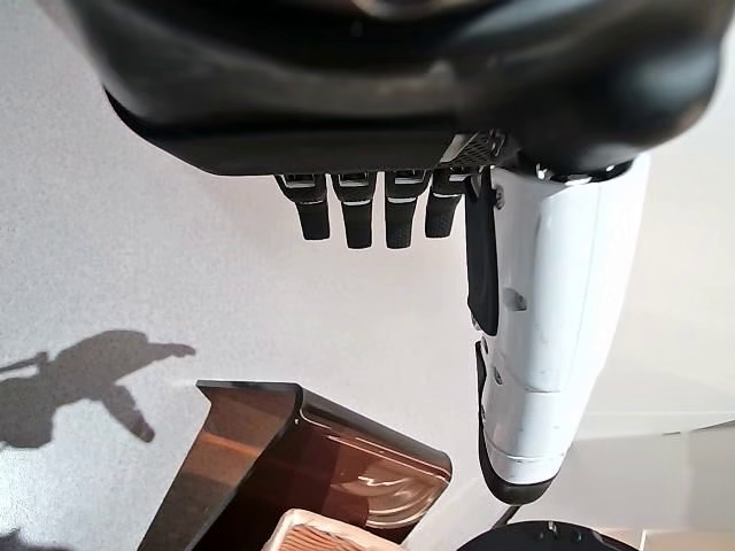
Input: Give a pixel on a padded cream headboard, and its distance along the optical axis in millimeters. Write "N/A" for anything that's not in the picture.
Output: N/A
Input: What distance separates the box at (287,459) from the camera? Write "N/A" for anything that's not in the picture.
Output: 360 mm
